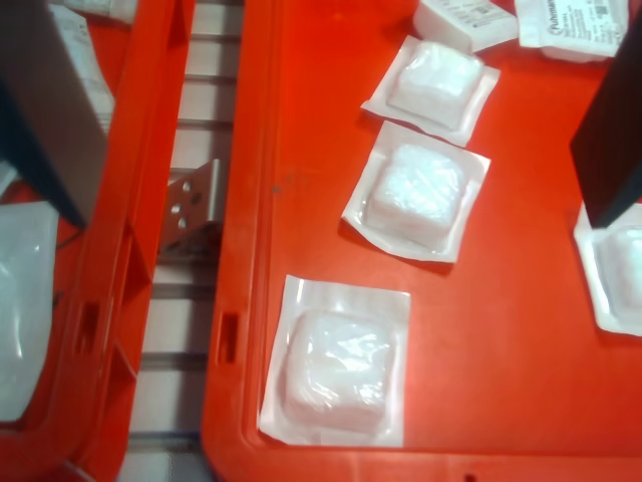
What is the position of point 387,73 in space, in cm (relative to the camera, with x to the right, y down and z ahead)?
(4.6, -11.2, 42.9)

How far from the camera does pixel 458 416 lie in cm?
31.3

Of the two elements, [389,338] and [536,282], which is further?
[536,282]

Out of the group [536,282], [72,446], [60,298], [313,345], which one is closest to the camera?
[72,446]

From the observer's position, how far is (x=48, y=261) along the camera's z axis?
12.87 inches

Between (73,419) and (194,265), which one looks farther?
(194,265)

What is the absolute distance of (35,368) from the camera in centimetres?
30.1

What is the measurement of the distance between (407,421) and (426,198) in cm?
12.1

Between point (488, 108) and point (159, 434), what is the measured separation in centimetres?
29.2

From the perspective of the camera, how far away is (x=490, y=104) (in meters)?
0.422

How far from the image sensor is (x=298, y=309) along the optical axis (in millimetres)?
328

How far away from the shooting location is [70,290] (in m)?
0.326

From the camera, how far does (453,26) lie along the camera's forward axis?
0.407 m

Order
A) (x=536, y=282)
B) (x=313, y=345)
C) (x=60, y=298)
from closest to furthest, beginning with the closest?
(x=313, y=345) < (x=60, y=298) < (x=536, y=282)

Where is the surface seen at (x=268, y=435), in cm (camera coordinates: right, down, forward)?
(-2.6, 9.7, 29.7)

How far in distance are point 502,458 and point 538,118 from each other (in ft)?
0.862

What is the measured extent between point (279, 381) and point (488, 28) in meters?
0.272

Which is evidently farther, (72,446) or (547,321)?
(547,321)

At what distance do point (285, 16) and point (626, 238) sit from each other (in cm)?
27.5

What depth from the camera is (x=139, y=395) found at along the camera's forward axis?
306 millimetres

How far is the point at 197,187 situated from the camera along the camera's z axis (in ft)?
1.101

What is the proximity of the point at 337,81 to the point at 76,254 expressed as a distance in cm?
20.5

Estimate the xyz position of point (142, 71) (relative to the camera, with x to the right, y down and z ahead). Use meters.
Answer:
(-0.091, -0.083, 0.313)
